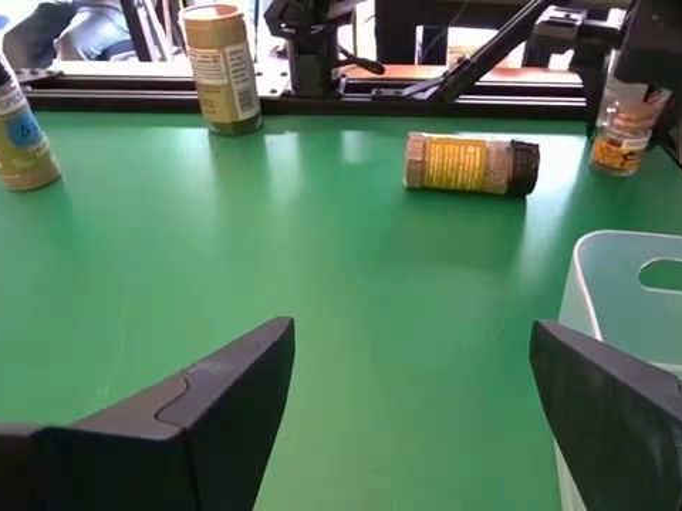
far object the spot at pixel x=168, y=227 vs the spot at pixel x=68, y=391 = the spot at pixel x=168, y=227
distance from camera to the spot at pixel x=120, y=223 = 0.368 m
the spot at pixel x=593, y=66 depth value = 0.348 m
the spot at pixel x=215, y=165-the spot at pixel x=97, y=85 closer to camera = the spot at pixel x=215, y=165
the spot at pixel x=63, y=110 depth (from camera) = 0.544 m
